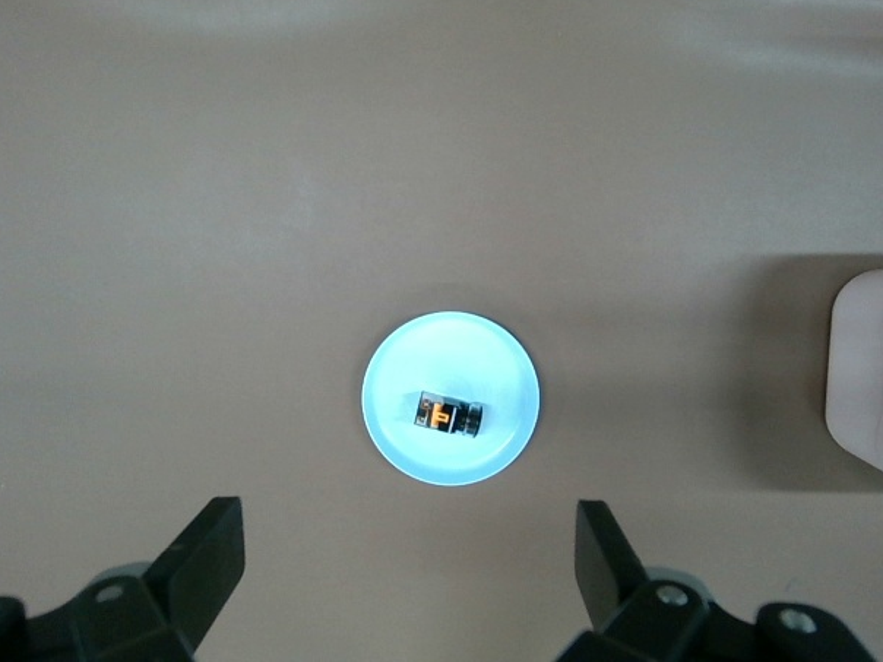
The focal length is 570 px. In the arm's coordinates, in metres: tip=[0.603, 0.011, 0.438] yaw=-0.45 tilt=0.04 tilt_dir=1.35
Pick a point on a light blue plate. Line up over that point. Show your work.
Light blue plate: pixel (451, 354)
Spot straight below the gripper: (439, 354)
Error right in the image: about 0.013 m
Error up in the image: about 0.001 m
Image right, in the arm's axes = (cos(yaw), sin(yaw)) = (cos(-0.45), sin(-0.45)) = (0.900, -0.435)
Image up, in the arm's axes = (-sin(yaw), cos(yaw)) = (0.435, 0.900)
Move = error right * image right + error up * image up = 0.013 * (0.900, -0.435) + 0.001 * (0.435, 0.900) = (0.012, -0.005) m
Target = tip + move = (0.603, 0.011) + (0.012, -0.005) = (0.615, 0.006) m
Distance to move = sqrt(0.012^2 + (-0.005)^2) = 0.013 m
Lined up to begin with (within 0.02 m)? 0.013 < 0.02, so yes
